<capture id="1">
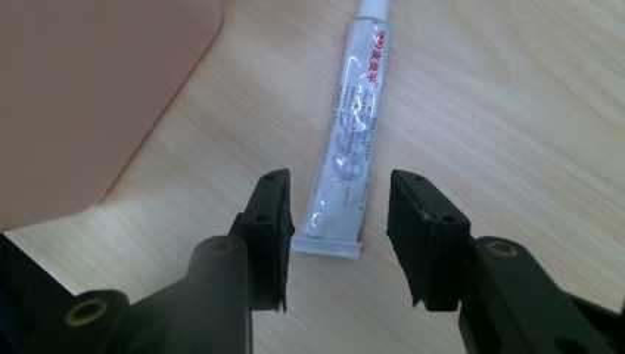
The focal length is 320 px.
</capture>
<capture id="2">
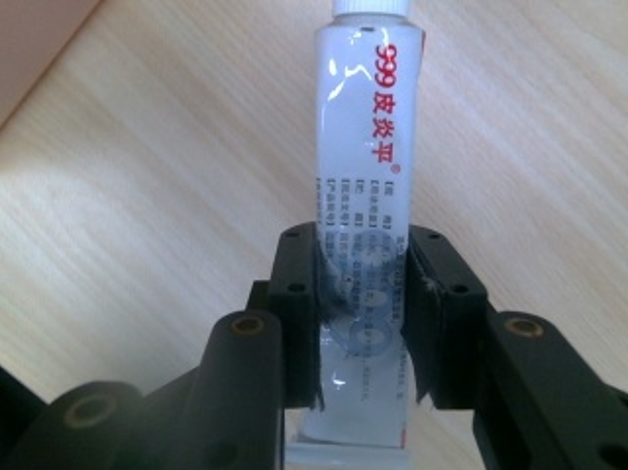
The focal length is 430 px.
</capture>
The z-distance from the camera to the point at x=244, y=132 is 14.0 cm.
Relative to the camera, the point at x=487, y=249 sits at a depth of 14.6 cm.
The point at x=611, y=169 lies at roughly 13.6 cm from the camera.
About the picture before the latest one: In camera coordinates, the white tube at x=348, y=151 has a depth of 14.9 cm.
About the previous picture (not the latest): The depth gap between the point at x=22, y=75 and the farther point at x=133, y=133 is 6.7 cm.
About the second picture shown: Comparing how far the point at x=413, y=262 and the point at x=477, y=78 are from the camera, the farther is the point at x=477, y=78.
